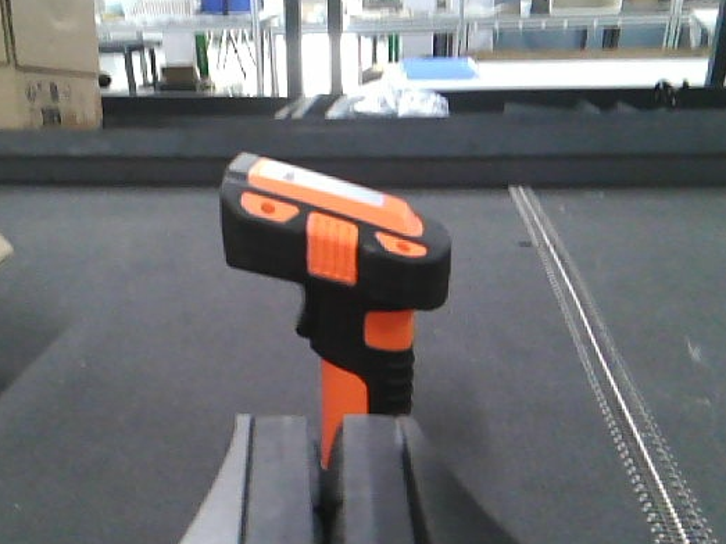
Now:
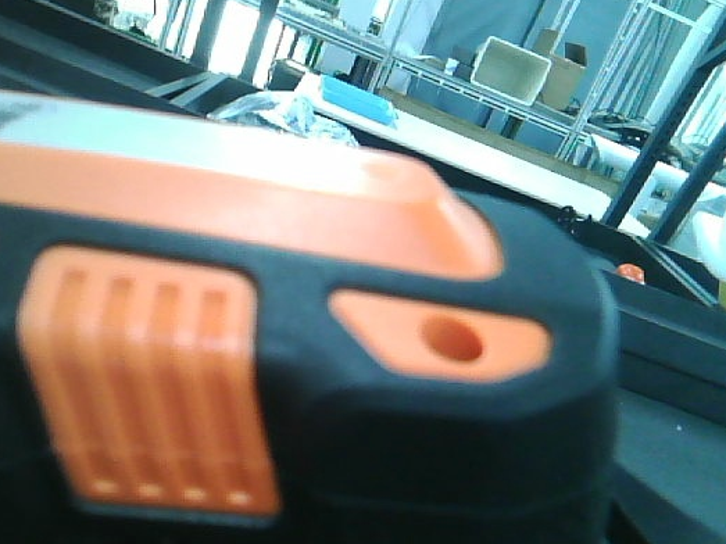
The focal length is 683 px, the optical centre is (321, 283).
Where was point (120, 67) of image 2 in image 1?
[237, 117]
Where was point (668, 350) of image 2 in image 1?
out of view
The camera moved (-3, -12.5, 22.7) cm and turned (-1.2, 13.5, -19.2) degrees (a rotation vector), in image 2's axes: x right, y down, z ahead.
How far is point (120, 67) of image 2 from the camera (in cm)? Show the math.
Match in image 1: (237, 117)
Lens distortion: small
With the camera's turn undone = (237, 117) rotated by (1.2, -13.5, 19.2) degrees = (135, 46)
Parallax in y = 46 - 67 = -21 px
Pixels from centre = 46 - 283 = -237 px
Depth = (focal length · move down - pixels from centre · move ahead) / parallax = (683 · (-12.5) - (-237) · 22.7) / (-21) = (-8537.5 - (-5379.9)) / (-21) = -3157.6 / (-21) = 150.4 cm
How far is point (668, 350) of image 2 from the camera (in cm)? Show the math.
Match in image 1: out of view, so can't triangulate
Depth by eye ≈ 72.0 cm
